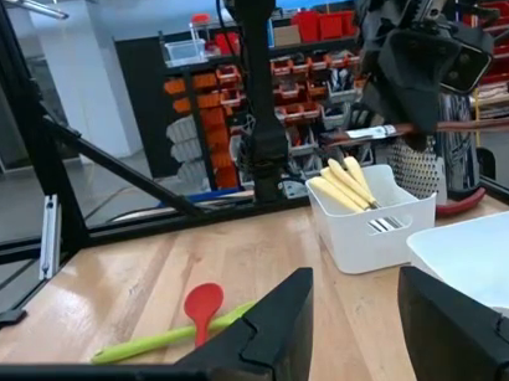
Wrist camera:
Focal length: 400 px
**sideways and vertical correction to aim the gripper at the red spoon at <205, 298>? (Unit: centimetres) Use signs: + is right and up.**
(-13.3, -18.5)

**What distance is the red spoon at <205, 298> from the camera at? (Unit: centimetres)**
44.6

